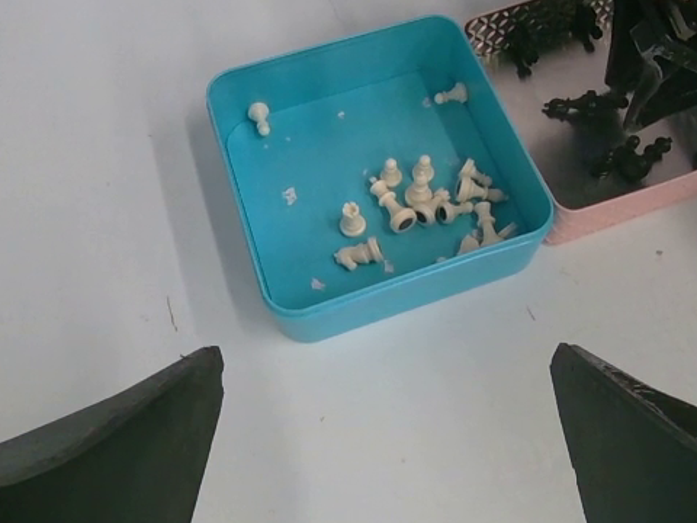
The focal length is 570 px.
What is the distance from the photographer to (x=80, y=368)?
0.38m

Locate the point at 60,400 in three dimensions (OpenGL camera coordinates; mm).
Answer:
(-182, -88, -371)

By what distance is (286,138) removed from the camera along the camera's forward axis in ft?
1.42

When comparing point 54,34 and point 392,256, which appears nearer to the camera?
point 392,256

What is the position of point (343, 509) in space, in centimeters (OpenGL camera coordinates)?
(-0.3, -14.6, -33.1)

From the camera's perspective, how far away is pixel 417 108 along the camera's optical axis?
436 mm

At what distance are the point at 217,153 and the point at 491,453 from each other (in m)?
0.29

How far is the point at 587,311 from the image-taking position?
0.37 meters

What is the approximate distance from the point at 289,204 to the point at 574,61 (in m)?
0.26

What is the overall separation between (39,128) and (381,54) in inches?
10.52

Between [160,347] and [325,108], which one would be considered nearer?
[160,347]

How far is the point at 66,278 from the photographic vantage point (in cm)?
40.5

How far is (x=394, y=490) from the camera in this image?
1.092 ft

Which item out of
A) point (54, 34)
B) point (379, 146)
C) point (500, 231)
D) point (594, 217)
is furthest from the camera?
point (54, 34)

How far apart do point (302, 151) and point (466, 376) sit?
0.20 meters

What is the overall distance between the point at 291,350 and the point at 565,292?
0.19 meters

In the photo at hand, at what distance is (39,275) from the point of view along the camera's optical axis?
407 millimetres

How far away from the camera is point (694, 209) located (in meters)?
0.39

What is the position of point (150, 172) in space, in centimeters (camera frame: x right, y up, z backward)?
(-14.6, 6.6, -43.4)

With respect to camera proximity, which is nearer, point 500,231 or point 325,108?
point 500,231

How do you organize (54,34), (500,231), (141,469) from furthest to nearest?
1. (54,34)
2. (500,231)
3. (141,469)

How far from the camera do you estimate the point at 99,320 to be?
0.39m

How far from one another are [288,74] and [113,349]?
223 mm
